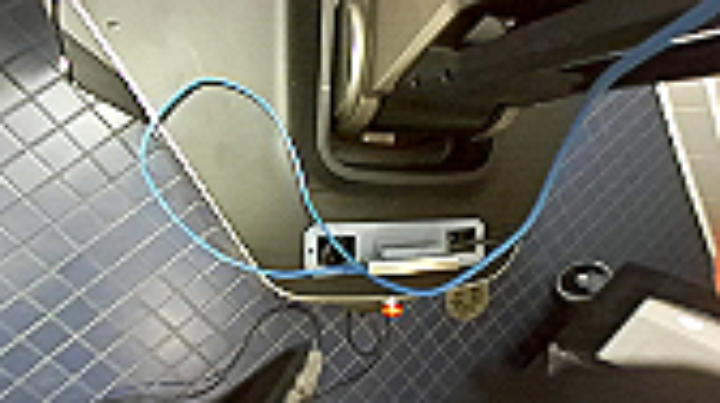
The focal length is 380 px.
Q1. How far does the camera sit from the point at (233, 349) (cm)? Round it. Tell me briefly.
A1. The z-distance from the camera to the point at (233, 349) is 74 centimeters.

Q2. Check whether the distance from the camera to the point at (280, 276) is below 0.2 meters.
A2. No

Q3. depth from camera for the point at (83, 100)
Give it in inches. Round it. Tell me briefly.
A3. From where the picture was taken, the point at (83, 100) is about 23 inches away.

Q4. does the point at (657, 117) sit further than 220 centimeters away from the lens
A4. No

